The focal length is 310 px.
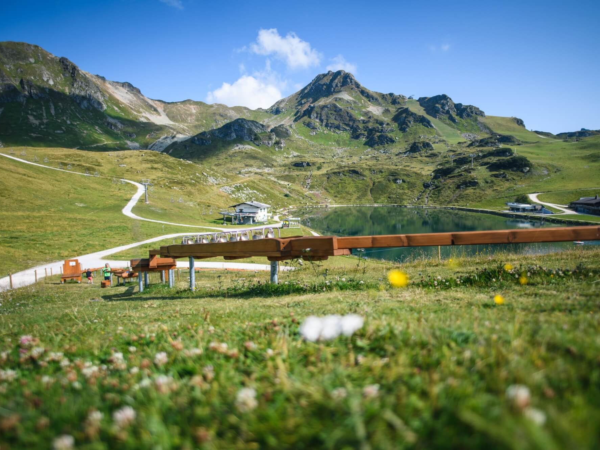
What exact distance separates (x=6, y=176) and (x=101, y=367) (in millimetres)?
93404

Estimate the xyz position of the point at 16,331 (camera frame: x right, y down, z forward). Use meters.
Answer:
(-4.96, 1.86, 5.54)

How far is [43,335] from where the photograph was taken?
4780mm

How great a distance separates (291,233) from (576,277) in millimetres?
66319

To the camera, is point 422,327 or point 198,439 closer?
point 198,439

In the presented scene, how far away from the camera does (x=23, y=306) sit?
12.9 metres

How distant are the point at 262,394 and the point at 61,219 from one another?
65.2 meters

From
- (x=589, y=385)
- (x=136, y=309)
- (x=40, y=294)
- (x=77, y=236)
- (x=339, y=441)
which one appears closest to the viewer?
(x=339, y=441)

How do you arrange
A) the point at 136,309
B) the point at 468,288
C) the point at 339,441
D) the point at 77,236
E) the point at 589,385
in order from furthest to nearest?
the point at 77,236 > the point at 136,309 > the point at 468,288 > the point at 589,385 > the point at 339,441

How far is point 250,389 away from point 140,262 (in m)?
13.4

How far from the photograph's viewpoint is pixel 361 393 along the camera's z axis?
198 centimetres

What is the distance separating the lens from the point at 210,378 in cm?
241

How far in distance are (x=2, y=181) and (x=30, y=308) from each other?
77.9 meters

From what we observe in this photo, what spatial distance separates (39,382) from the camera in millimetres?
2640

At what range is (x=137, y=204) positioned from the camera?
77215 mm

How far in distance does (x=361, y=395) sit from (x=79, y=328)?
5341 millimetres

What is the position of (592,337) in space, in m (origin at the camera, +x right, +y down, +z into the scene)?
(2.35, 0.90, 2.46)

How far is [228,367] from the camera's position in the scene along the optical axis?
8.71ft

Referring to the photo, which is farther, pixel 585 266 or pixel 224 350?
pixel 585 266

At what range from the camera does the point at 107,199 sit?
253 ft

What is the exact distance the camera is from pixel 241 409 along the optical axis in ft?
6.17

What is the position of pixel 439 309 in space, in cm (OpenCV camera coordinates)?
(219, 133, 482)

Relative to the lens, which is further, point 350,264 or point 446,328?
point 350,264
